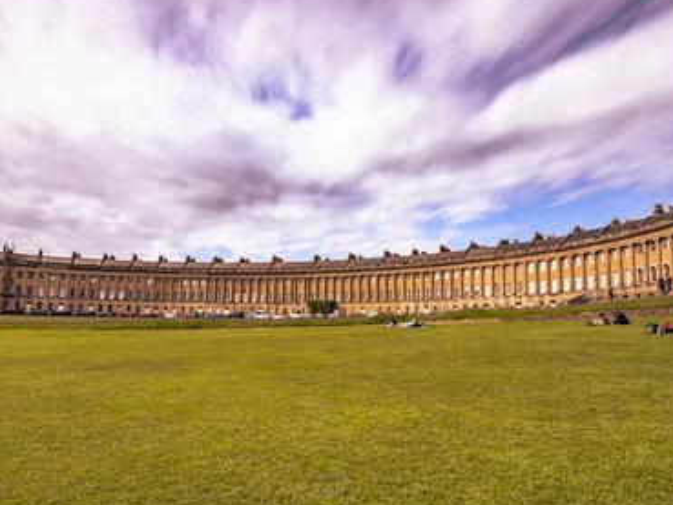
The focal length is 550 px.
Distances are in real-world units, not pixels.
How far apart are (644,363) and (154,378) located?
1480 cm

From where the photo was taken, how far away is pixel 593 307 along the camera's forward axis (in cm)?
5109

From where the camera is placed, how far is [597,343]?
2289 cm

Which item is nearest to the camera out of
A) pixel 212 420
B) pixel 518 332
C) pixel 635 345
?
pixel 212 420

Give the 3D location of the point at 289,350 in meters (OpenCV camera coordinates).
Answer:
(-2.19, 4.55, 25.81)

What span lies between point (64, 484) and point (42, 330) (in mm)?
53395

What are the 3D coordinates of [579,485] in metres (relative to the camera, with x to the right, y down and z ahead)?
(3.05, 2.93, 7.03)

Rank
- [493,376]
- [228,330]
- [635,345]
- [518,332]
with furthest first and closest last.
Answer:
[228,330], [518,332], [635,345], [493,376]

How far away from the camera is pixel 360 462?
8.22 m

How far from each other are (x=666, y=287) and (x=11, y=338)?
7929 cm

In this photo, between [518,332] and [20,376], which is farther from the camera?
[518,332]

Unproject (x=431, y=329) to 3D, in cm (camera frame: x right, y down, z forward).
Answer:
(775, 623, 4529)

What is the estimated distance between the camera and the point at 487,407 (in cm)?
1148

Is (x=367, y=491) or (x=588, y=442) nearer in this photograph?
(x=367, y=491)

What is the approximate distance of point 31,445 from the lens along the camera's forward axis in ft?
31.1

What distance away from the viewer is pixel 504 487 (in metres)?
7.04

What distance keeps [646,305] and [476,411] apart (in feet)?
144

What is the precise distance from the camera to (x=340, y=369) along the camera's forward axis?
18.2 meters

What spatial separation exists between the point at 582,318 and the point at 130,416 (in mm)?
40280

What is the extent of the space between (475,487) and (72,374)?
1536 cm

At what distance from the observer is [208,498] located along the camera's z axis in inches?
276

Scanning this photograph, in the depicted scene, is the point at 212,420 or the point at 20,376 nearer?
the point at 212,420

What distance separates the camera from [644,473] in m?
7.38
